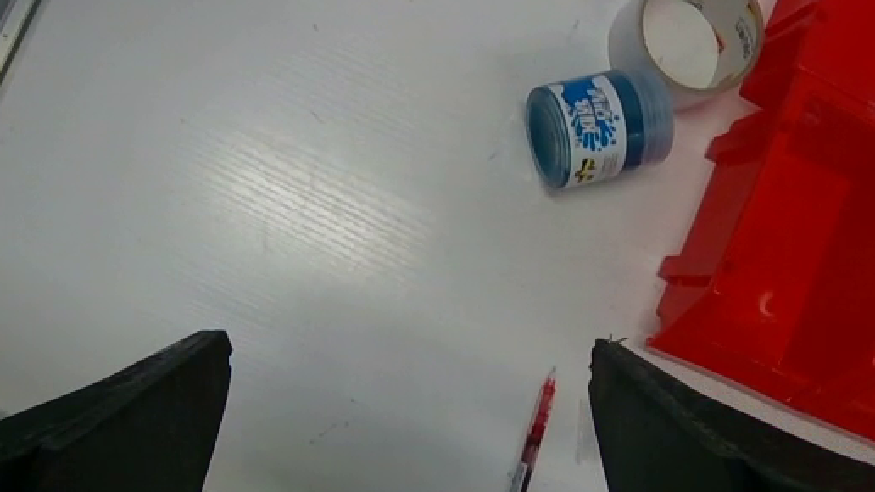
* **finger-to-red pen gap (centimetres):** 31.5
